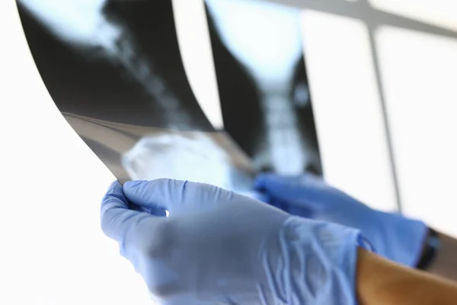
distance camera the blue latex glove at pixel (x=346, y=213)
The range from the camera to the blue latex glove at pixel (x=346, y=213) is 68.2 centimetres.
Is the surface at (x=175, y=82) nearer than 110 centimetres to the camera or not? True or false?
True
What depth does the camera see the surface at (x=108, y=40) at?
The surface at (x=108, y=40) lies at roughly 66.1 centimetres from the camera.
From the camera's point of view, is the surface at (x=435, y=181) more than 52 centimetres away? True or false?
True
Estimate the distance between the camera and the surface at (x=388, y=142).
The surface at (x=388, y=142) has a depth from the camera of 79.1 centimetres.
